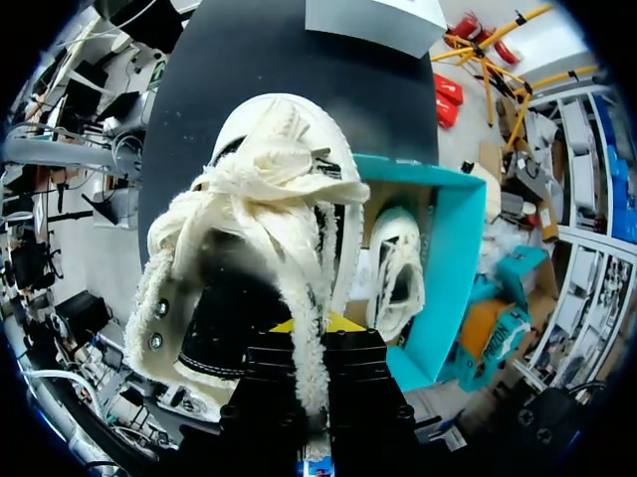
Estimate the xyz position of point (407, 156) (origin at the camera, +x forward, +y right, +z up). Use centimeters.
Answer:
(38.7, 18.2, 16.3)

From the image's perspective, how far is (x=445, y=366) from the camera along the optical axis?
1142 mm

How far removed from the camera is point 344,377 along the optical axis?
6.6cm

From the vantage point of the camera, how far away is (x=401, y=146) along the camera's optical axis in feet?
1.25

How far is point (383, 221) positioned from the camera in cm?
36.9

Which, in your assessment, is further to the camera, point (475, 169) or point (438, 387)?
point (438, 387)

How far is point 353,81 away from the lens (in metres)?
0.35

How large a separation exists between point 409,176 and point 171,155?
0.47 meters

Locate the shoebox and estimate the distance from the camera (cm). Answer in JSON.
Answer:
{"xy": [453, 249], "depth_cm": 32.2}

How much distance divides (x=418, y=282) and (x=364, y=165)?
215mm

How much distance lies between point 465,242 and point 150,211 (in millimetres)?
639

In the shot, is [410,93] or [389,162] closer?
[389,162]

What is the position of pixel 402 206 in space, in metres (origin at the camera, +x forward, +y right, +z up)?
(0.393, 0.165, 0.058)

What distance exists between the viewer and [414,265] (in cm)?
32.6

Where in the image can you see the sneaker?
(270,229)

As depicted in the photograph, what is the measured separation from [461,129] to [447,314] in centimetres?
141.1

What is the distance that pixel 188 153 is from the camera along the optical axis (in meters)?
0.35

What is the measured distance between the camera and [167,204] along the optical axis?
14.50 inches

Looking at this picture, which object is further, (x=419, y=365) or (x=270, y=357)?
(x=419, y=365)
